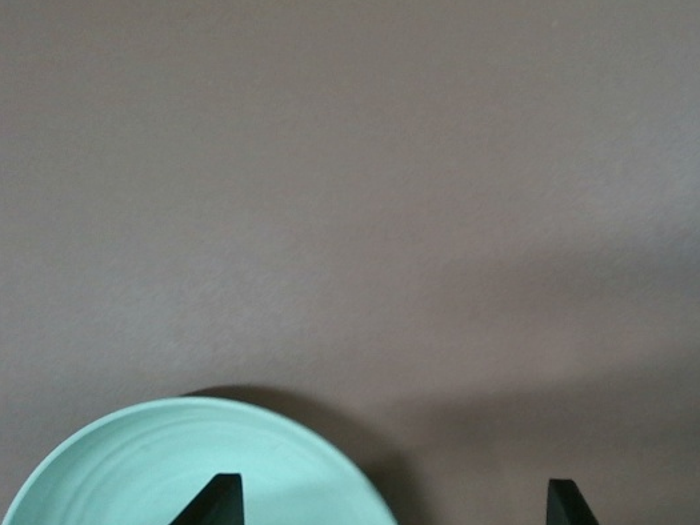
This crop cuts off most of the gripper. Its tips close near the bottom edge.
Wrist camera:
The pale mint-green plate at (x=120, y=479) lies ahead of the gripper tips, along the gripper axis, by 8 centimetres.
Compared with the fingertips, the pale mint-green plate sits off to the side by 14 centimetres left.
